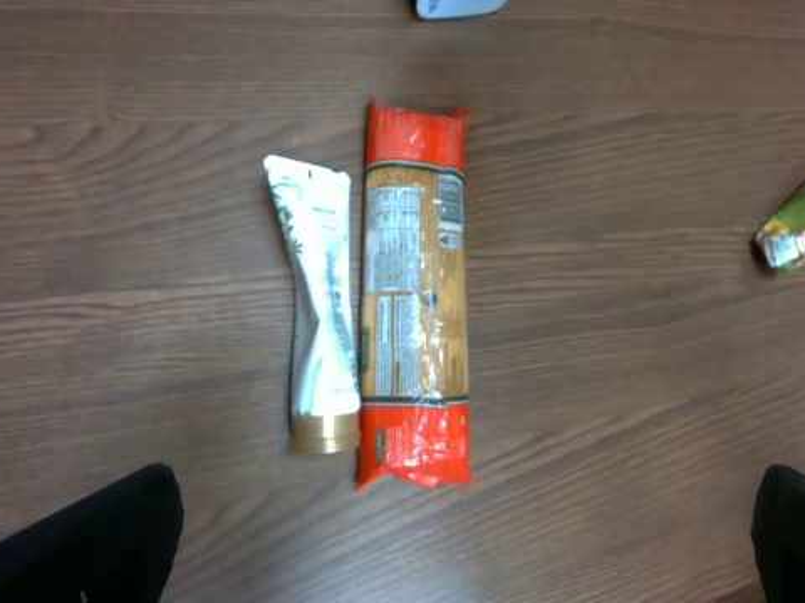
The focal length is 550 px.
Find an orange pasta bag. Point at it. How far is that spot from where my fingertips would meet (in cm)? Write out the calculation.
Where the fingertips would meet: pixel (452, 495), depth ≈ 9.5 cm
Orange pasta bag: pixel (413, 345), depth ≈ 40.5 cm
Ahead = object depth − fingertip depth = 40.5 − 9.5 = 31.0 cm
Right of the fingertips ≈ -3.2 cm
Down from the fingertips ≈ -0.2 cm
Straight-line distance = √(ahead² + right² + down²) = √(31.0² + (-3.2)² + (-0.2)²) = 31.2 cm
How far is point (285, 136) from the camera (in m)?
0.43
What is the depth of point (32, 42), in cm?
38.8
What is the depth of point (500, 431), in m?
0.46
